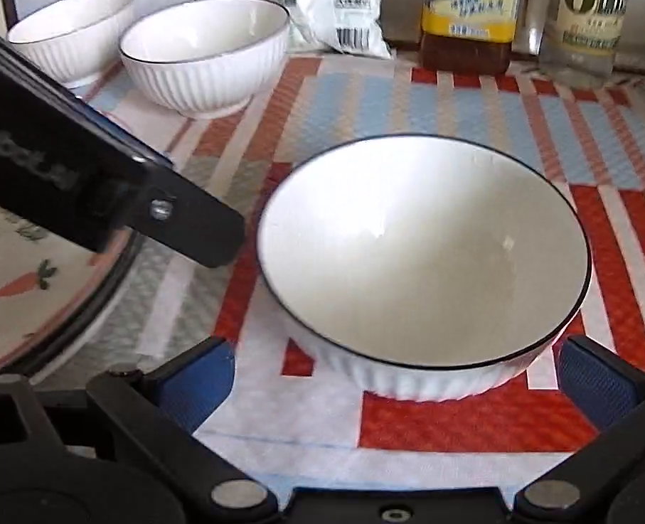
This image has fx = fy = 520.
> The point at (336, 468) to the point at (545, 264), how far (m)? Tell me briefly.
The distance separating the point at (336, 468) and the point at (545, 264) is roughly 0.106 m.
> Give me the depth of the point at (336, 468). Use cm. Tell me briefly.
The point at (336, 468) is at a depth of 18.4 cm.
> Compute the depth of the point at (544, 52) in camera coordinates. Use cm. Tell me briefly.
The camera is separated from the point at (544, 52) by 38.5 cm.
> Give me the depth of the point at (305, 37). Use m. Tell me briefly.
The camera is separated from the point at (305, 37) by 0.407 m.
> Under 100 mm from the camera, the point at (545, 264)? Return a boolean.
False
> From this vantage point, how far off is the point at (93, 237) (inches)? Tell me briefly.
The point at (93, 237) appears at a camera distance of 4.0 in.
